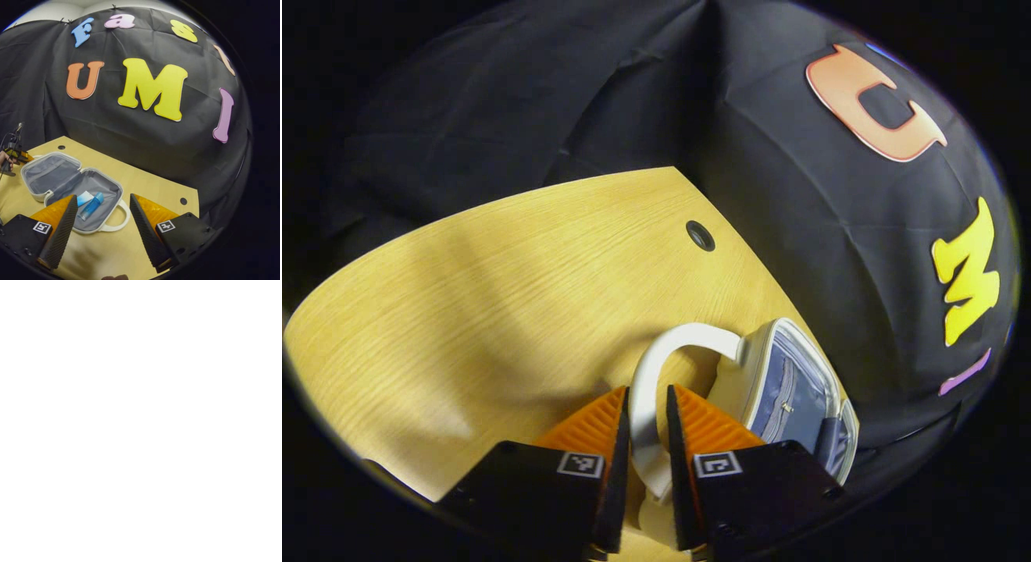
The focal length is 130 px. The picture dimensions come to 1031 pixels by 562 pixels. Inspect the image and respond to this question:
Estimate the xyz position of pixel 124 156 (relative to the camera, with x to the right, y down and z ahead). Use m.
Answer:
(-0.099, 0.120, 0.770)

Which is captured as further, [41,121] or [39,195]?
[41,121]

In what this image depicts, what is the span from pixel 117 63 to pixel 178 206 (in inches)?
37.19

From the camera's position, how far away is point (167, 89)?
57.5 centimetres

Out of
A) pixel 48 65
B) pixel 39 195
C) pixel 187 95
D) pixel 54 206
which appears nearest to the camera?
pixel 54 206

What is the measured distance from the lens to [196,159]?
62.8cm

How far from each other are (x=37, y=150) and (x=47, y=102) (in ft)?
1.893

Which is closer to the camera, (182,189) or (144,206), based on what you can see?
(144,206)

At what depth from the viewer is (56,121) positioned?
3.056 feet

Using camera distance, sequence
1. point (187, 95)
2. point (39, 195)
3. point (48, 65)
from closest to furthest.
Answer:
point (39, 195), point (187, 95), point (48, 65)

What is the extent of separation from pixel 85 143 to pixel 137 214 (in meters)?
0.855

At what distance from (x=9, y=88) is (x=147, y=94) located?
0.995 m

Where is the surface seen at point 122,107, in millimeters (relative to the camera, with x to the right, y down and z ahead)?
(-96, -217, 682)

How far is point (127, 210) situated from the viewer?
0.388 meters

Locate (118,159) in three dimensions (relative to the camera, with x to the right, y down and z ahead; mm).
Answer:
(-141, 153, 797)

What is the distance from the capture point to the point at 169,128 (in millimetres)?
627

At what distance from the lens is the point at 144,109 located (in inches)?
25.42

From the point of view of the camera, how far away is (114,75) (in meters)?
0.640

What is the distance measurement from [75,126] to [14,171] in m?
0.604

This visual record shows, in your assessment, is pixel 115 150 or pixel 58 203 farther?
pixel 115 150

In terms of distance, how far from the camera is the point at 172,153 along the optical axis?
66.0cm

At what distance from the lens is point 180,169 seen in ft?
2.223

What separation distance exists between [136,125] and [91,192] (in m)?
0.454
